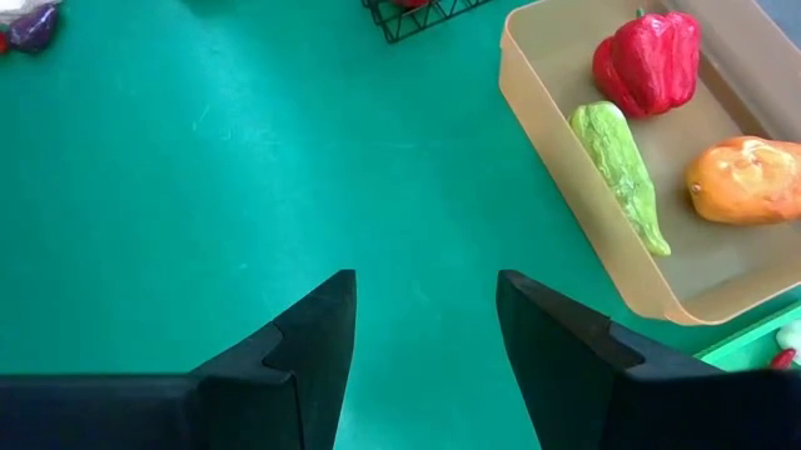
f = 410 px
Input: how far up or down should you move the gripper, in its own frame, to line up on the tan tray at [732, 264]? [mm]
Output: 82mm down.
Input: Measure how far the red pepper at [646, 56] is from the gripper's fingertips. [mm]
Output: 297mm.
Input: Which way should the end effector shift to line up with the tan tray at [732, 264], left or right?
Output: Right.
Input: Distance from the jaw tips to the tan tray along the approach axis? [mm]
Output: 181mm.
